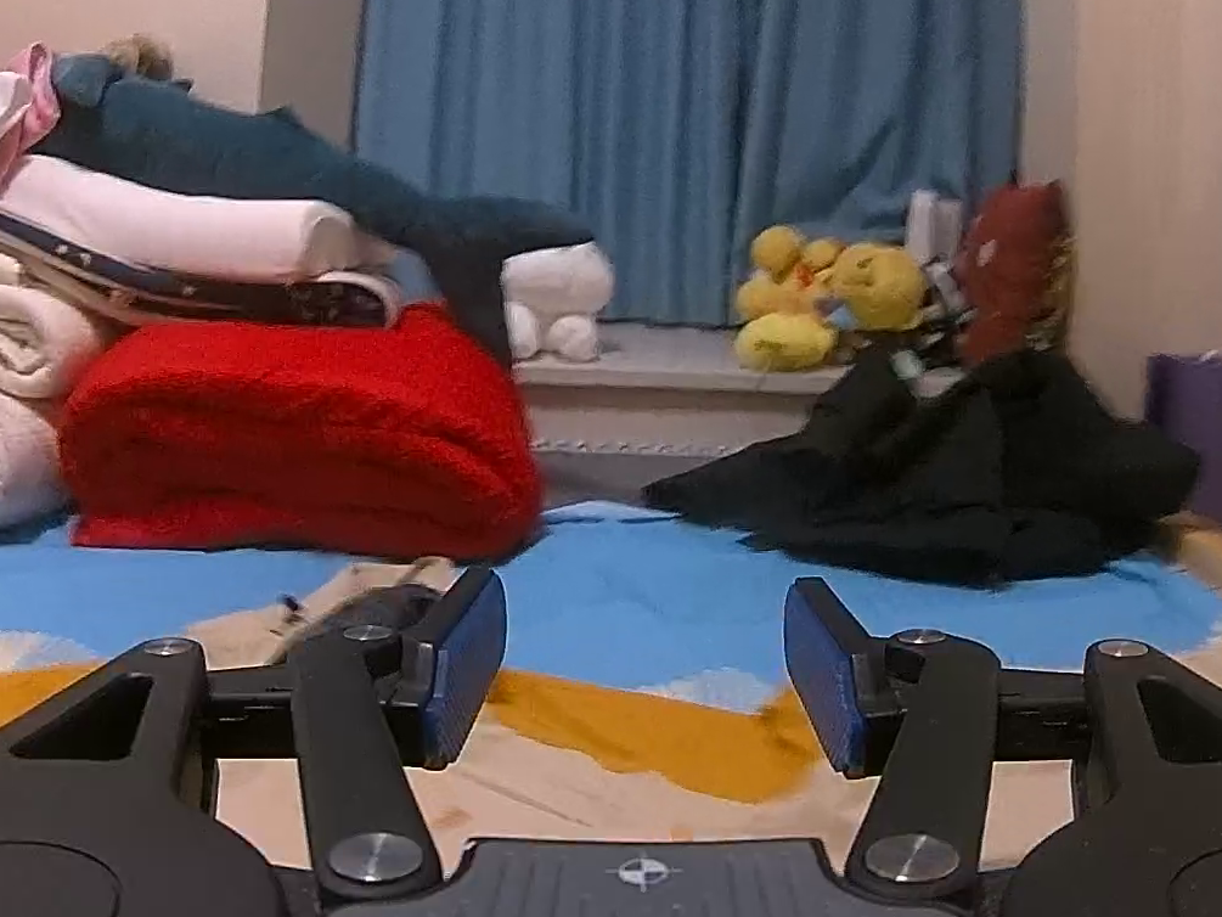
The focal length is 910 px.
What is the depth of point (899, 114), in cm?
212.6
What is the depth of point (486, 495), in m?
0.97
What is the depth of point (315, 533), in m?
0.97
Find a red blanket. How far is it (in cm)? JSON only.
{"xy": [204, 433], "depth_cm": 90.9}
